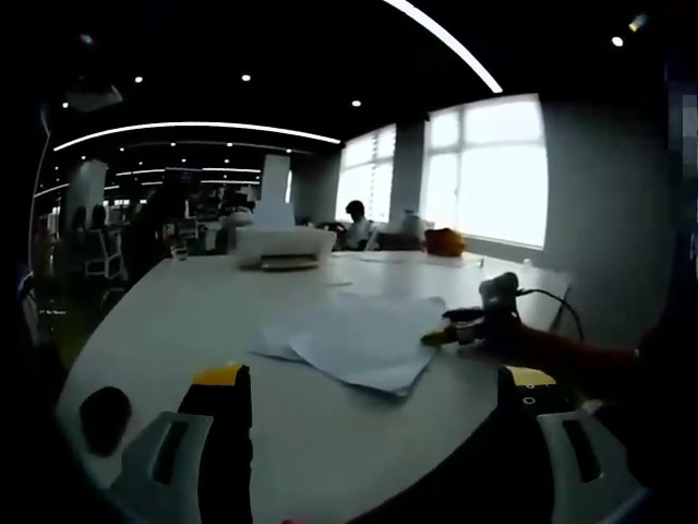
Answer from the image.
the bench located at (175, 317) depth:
34cm.
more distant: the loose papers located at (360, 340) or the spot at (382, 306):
The spot at (382, 306).
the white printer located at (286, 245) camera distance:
90cm.
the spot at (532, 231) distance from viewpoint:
190cm.
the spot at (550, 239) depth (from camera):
174cm.
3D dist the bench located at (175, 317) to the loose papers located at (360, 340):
40cm.
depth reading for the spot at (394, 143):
336cm.
